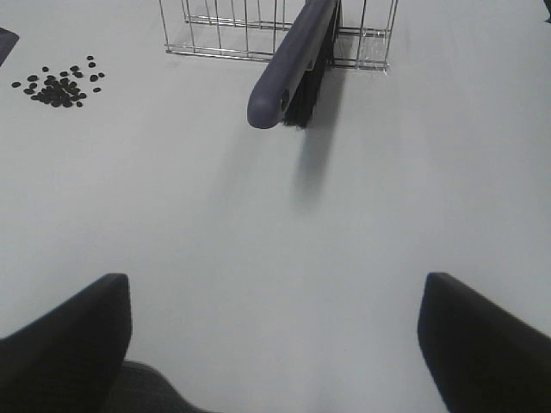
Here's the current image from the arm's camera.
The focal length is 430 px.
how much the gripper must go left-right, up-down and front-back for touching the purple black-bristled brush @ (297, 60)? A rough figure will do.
2cm right / 5cm up / 28cm forward
